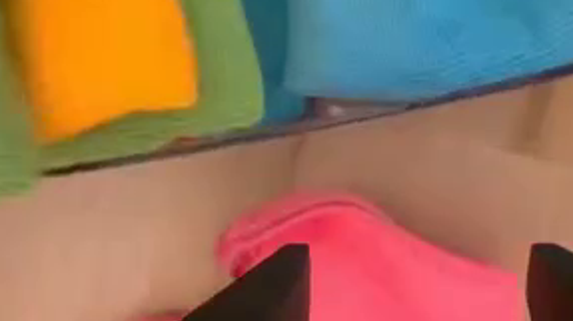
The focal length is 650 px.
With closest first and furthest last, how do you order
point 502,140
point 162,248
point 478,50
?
point 478,50
point 502,140
point 162,248

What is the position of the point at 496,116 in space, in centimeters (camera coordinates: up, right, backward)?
(1.6, 7.4, -22.2)

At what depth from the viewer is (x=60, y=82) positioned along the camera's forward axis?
0.501 ft

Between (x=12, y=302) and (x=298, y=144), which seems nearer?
(x=298, y=144)

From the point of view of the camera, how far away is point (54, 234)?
10.50 inches

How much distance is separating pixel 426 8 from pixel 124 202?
0.14 meters

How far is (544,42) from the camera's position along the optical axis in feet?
0.56

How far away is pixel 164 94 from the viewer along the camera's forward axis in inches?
6.21

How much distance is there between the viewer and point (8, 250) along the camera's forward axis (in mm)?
272

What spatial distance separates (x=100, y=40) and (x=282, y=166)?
103 mm

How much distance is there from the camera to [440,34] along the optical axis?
0.17 metres

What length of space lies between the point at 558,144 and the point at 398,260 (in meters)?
0.07

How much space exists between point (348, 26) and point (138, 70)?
5.8cm

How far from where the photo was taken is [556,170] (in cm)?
21.7

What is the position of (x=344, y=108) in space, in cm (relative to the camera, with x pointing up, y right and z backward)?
(1.8, 2.1, -23.0)

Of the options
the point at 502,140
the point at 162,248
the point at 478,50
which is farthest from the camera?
the point at 162,248

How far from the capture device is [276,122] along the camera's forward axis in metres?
0.23

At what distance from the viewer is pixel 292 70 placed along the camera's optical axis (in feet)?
0.62

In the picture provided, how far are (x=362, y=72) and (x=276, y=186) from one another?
7.7 cm

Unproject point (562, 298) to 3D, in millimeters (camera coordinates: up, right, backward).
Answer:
(-20, 41, -92)

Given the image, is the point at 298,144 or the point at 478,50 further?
the point at 298,144

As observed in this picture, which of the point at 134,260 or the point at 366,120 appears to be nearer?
the point at 366,120

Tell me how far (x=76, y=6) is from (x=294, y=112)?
9.0 cm
